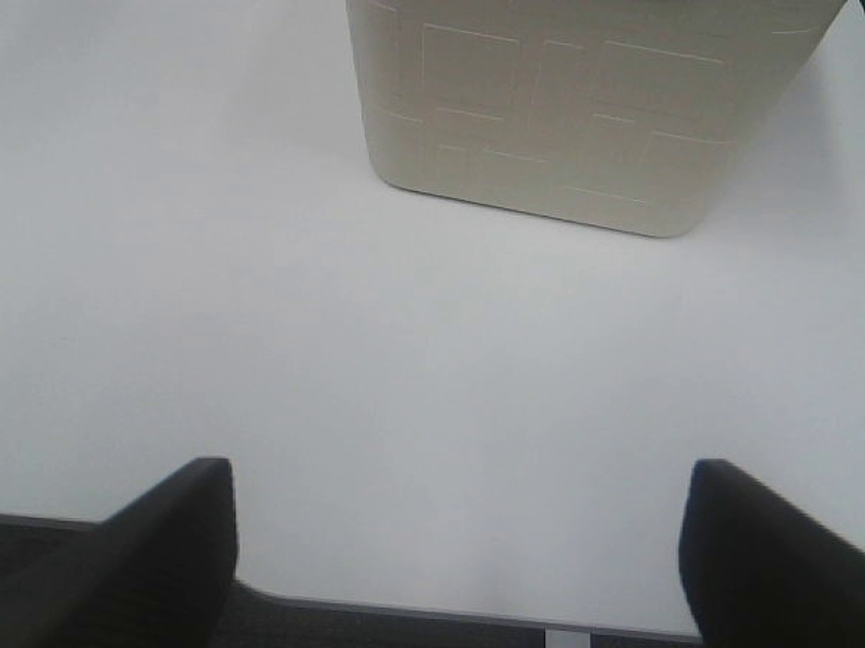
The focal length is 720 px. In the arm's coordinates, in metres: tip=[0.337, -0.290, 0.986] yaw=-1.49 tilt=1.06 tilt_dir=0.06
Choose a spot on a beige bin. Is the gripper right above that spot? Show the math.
Beige bin: pixel (576, 101)
Spot straight below the gripper: below the image
Gap right in the image ≈ 0.056 m
Gap up in the image ≈ 0.216 m
Image right, in the arm's axes = (cos(yaw), sin(yaw)) = (cos(-1.49), sin(-1.49)) = (0.081, -0.997)
Image up, in the arm's axes = (-sin(yaw), cos(yaw)) = (0.997, 0.081)
Move = gap right × image right + gap up × image up = 0.056 × (0.081, -0.997) + 0.216 × (0.997, 0.081) = (0.220, -0.038) m
Target = tip + move = (0.337, -0.290) + (0.220, -0.038) = (0.557, -0.328) m
Length of the move = √(0.220² + (-0.038)²) = 0.223 m
Lined up (within 0.02 m)? 0.223 ≥ 0.02, so no
